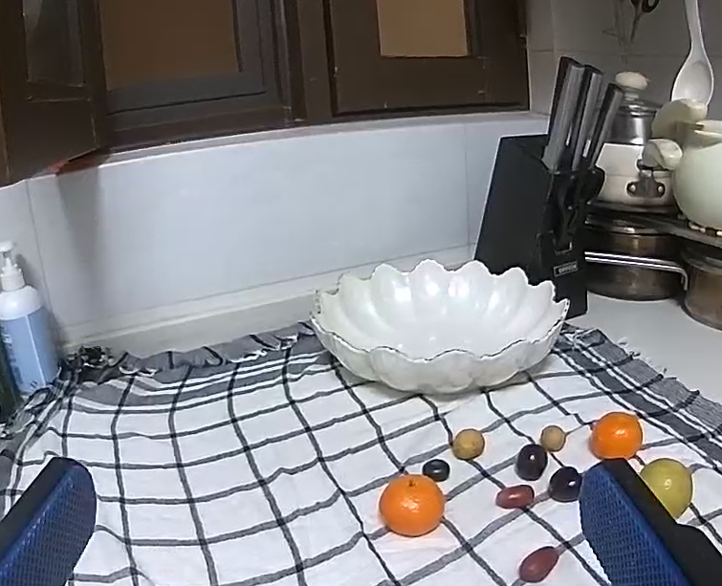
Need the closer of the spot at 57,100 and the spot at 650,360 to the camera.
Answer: the spot at 57,100
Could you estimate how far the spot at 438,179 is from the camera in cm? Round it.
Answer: 81 cm
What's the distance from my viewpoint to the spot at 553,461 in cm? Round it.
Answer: 45 cm
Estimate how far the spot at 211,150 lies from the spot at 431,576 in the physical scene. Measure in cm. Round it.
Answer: 52 cm
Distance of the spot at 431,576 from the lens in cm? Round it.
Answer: 35 cm
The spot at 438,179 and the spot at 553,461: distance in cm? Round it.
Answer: 47 cm
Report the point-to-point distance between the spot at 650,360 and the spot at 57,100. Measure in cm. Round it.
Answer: 66 cm
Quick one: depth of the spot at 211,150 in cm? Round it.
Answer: 67 cm
